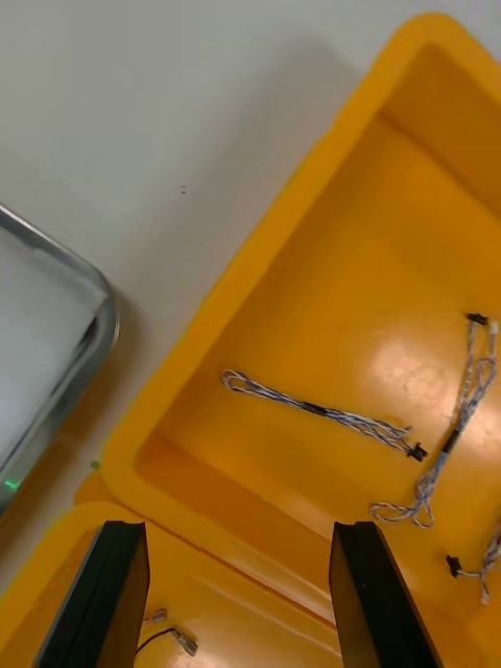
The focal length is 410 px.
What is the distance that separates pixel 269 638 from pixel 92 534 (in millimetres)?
176

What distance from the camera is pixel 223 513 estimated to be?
240 mm

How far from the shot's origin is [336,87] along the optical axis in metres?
0.275

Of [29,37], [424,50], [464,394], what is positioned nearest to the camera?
[424,50]

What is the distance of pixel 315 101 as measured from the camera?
27.4 centimetres

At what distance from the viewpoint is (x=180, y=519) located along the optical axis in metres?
0.218

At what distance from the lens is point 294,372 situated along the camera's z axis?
0.934 feet

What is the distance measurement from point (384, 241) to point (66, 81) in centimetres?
23.0

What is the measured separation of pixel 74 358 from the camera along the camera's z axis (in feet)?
0.831

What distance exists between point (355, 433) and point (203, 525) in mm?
130

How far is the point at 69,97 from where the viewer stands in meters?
0.251

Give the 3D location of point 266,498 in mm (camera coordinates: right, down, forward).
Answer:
(18, 117, 291)

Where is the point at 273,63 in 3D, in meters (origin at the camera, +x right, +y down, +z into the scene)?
(0.021, -0.177, 0.268)

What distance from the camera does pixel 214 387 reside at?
0.278 metres

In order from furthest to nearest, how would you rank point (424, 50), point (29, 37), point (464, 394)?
point (464, 394)
point (29, 37)
point (424, 50)

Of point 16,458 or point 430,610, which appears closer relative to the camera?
point 16,458

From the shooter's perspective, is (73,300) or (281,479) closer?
(73,300)

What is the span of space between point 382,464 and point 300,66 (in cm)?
28.2

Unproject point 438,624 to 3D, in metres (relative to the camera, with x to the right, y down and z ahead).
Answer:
(0.147, 0.216, 0.303)

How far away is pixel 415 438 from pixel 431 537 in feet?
0.265

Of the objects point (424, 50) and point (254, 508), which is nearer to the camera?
point (424, 50)

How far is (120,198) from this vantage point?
0.261m

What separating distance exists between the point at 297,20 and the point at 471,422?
30.7 cm
